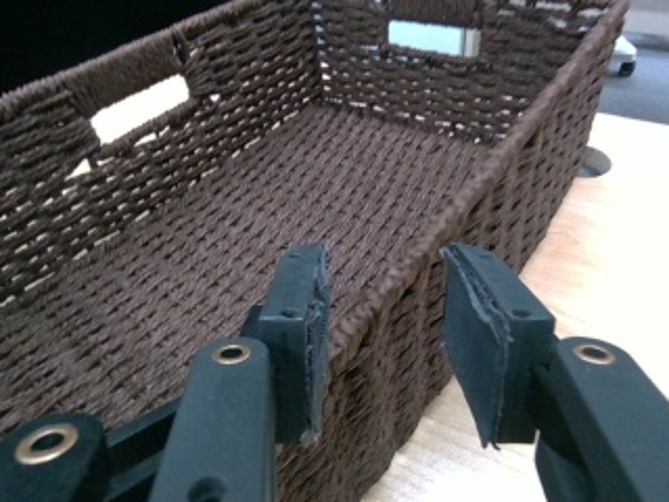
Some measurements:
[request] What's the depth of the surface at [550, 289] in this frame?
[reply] Maybe 272 millimetres.
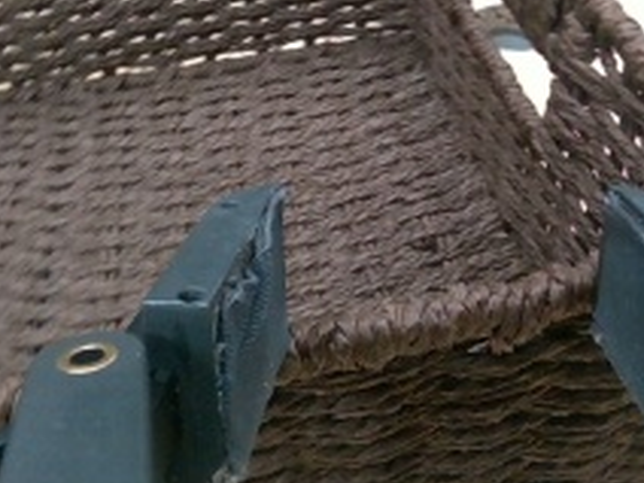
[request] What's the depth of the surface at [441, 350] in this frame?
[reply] Maybe 127 millimetres.
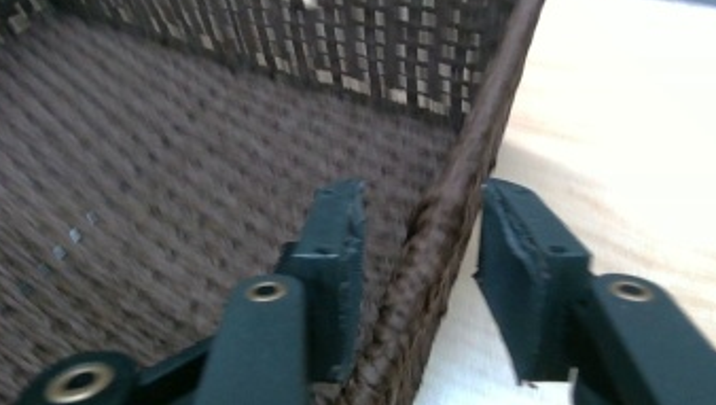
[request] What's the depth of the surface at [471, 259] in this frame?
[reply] Maybe 229 millimetres.
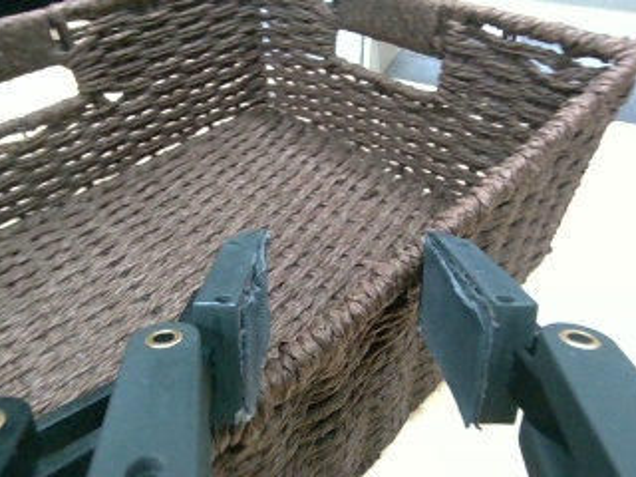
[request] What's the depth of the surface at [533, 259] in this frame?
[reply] Maybe 220 millimetres.
